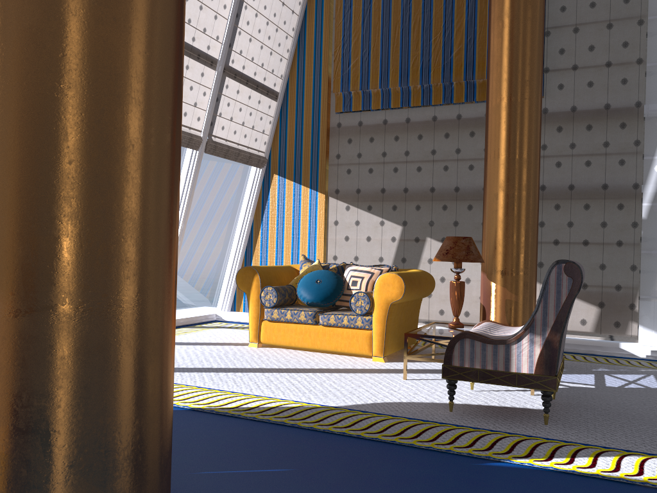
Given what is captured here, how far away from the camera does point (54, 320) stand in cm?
109

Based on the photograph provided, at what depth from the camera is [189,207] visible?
687 centimetres

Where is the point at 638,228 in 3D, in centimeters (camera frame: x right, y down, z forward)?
(327, -26, 626)

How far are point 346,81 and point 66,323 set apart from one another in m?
6.88

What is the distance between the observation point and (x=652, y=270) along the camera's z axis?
6063mm

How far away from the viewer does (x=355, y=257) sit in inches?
299

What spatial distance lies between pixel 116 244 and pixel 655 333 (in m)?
6.25

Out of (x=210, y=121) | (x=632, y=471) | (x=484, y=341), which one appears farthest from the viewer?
(x=210, y=121)

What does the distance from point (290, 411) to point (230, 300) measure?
497 centimetres

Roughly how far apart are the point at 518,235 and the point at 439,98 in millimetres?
2733

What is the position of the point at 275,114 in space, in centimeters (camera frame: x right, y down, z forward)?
(-92, -194, 799)

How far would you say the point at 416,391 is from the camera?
4087 mm

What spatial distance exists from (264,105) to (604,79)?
4223mm

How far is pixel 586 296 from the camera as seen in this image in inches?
254

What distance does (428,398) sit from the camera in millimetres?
3881

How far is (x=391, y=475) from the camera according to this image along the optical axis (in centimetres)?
255

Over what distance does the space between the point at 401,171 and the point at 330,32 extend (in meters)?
2.23

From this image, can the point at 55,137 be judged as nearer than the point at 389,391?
Yes

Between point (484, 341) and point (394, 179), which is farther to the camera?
point (394, 179)

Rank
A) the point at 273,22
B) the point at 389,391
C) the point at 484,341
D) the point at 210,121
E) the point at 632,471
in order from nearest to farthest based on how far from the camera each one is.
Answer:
the point at 632,471 < the point at 484,341 < the point at 389,391 < the point at 210,121 < the point at 273,22

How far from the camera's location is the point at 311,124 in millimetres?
7863

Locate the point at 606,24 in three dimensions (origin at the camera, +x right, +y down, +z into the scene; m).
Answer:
(3.00, -2.57, 6.41)

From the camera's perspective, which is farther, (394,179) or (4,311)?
(394,179)
